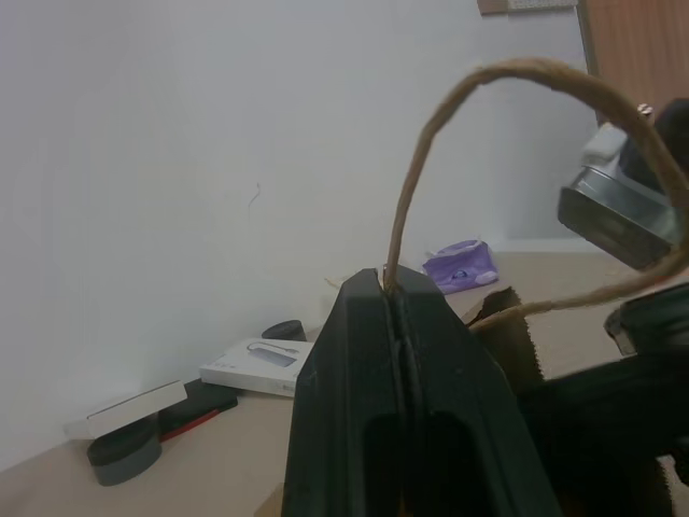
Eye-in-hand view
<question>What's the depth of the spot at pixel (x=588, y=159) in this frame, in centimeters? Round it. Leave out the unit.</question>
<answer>13</answer>
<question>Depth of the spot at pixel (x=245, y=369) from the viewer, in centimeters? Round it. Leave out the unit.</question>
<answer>52</answer>
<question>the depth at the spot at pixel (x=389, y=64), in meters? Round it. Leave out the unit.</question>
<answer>0.80</answer>
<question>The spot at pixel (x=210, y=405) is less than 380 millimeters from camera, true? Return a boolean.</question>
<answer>false</answer>
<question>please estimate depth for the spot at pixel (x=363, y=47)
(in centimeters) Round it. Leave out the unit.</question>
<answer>78</answer>
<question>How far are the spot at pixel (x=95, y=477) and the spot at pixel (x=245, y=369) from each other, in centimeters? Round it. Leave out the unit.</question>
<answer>19</answer>
